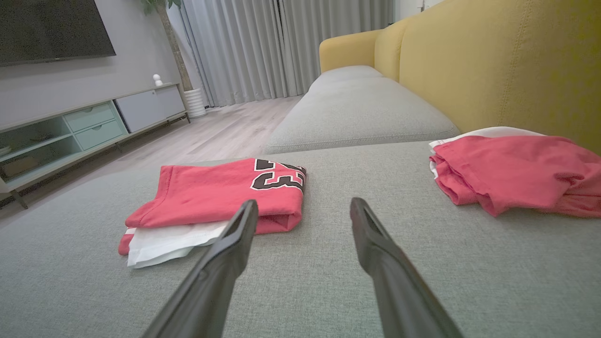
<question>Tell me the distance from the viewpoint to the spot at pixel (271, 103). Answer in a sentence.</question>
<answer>The spot at pixel (271, 103) has a depth from the camera of 329.2cm.</answer>
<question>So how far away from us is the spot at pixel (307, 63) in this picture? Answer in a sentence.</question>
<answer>From the viewpoint of this photo, the spot at pixel (307, 63) is 339.2cm away.</answer>
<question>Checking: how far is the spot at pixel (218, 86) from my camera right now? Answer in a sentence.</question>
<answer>From where the picture was taken, the spot at pixel (218, 86) is about 375.2cm away.</answer>
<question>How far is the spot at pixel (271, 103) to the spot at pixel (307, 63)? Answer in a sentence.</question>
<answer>The distance separating the spot at pixel (271, 103) and the spot at pixel (307, 63) is roughly 82.8cm.</answer>
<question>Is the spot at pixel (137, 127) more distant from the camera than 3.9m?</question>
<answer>no</answer>
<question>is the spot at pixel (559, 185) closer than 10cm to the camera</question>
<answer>no</answer>
